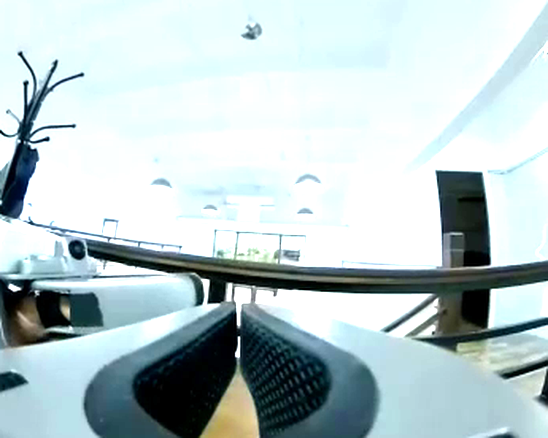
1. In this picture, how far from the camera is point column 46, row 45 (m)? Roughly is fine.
2.2
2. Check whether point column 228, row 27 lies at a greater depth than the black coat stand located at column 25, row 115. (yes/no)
Yes.
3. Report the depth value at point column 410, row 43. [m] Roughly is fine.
2.4
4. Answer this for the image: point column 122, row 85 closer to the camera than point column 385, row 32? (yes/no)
No.
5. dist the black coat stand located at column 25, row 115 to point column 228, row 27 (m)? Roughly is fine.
2.9
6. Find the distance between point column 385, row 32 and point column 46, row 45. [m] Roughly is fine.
5.2
